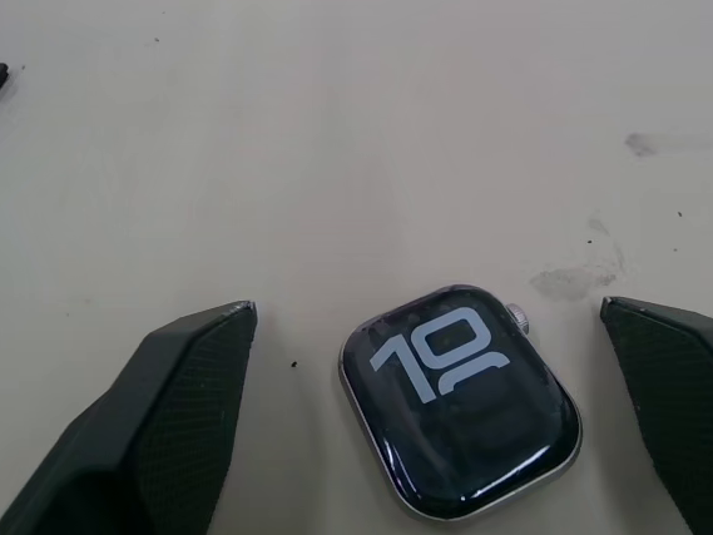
Q: Grasp planning: width of the watch?
A: 3.4 centimetres
Q: Work out how far the watch is from the camera's viewpoint.
A: 8.7 centimetres
